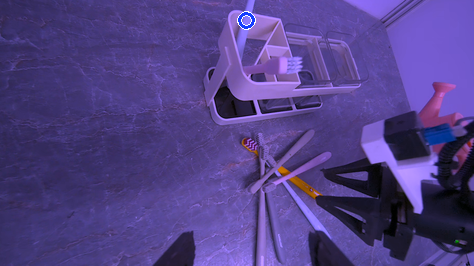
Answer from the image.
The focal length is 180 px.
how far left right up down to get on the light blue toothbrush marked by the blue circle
Roughly 0 cm to the left and 11 cm up.
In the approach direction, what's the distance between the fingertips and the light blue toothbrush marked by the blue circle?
16 cm or so.
